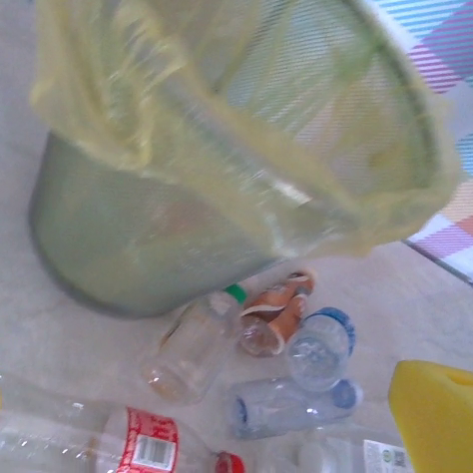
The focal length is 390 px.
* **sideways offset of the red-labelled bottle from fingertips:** 4.2 centimetres left
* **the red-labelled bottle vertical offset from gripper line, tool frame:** 19.9 centimetres down
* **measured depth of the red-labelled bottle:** 29.8 centimetres
